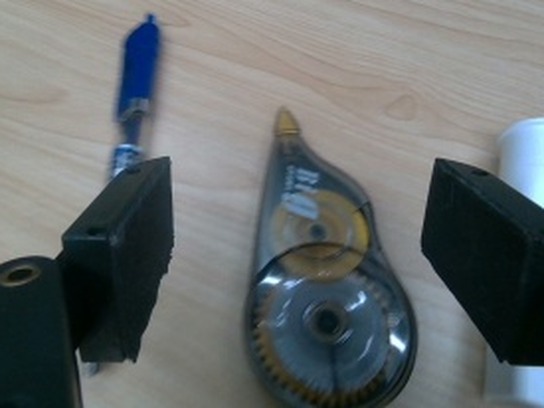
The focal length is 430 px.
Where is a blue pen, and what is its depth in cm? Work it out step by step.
Pixel: (141, 40)
Edges: (119, 94), (151, 98)
Apparent size = √((151 − 119)² + (98 − 94)²) = 32 px
True size ≈ 1.3 cm
Distance = focal length × true size ÷ apparent size = 430 × 1.3 ÷ 32 = 17.5 cm
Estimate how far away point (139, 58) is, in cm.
17.9
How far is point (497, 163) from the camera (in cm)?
16.3
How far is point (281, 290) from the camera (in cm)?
12.4
